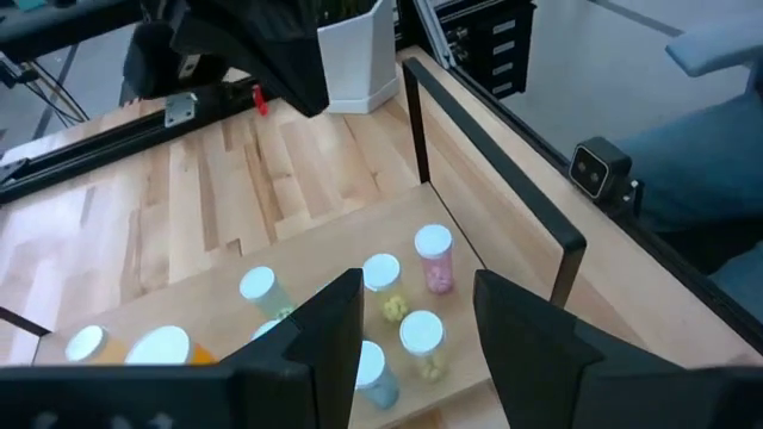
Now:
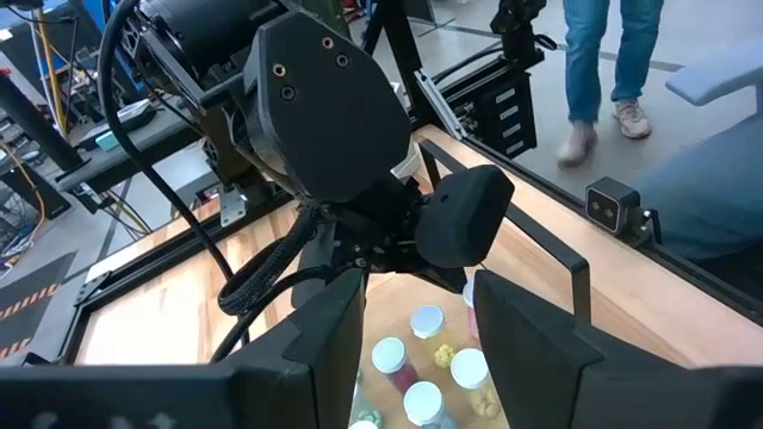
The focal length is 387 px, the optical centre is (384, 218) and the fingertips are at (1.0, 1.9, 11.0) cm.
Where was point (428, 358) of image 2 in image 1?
[377, 310]
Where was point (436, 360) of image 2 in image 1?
[385, 312]
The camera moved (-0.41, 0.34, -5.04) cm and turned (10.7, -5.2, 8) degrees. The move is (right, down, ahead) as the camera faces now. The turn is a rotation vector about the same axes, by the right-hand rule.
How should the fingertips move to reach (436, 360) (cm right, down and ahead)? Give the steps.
Same point in image 1: (385, 312)
Lens distortion: small
With the camera's turn undone = (385, 312) rotated by (-10.7, 5.2, -8) degrees = (441, 390)
Disparity in y = 390 - 360 = 30 px
Pixels from centre = 390 - 218 = 172 px
Depth = (focal length * move down - pixels from centre * move ahead) / disparity = (387 * 0.34 - 172 * (-5.04)) / 30 = (131.58 - (-866.88)) / 30 = 998.46 / 30 = 33.3 cm
Right of the camera = (x - centre x) * depth / focal length = (436 - 384) * 33.3 / 387 = 4.5 cm
Down from the camera = (y - centre y) * depth / focal length = (360 - 218) * 33.3 / 387 = 12.2 cm
From the fingertips = (right, down, depth) - fingertips = (4.5, 12.2, 33.3) - (1.0, 1.9, 11.0) = (3.5, 10.3, 22.3) cm
Between the fingers? no
